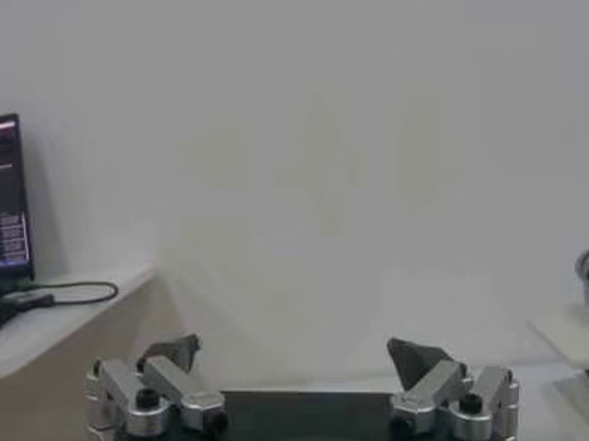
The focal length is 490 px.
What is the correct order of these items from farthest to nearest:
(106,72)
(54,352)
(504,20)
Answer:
1. (54,352)
2. (106,72)
3. (504,20)

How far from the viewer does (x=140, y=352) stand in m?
0.768

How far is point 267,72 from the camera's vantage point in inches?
27.42

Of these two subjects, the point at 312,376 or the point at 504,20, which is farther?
the point at 312,376

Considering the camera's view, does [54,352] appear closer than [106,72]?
No

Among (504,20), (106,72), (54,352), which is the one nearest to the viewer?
(504,20)

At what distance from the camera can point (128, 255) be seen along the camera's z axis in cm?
75.6

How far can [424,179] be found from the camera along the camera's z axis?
0.682 metres

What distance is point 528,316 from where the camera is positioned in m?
0.680

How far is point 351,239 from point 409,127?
17.3cm

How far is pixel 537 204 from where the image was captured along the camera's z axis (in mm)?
665

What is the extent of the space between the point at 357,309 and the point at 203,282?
23.3cm

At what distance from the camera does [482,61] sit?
2.152 ft

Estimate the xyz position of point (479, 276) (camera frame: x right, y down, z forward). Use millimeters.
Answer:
(254, 77, 684)

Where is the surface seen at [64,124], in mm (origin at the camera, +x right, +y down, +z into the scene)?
(-357, -149, 748)

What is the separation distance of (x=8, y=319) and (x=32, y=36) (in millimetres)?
454

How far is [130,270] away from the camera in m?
0.734

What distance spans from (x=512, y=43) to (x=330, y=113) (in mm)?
251

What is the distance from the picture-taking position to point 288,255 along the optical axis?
0.719 meters

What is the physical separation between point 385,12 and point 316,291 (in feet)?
1.302

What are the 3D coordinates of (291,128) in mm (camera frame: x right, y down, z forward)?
(-5, -130, 700)

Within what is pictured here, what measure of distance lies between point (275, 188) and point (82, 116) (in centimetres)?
32.0
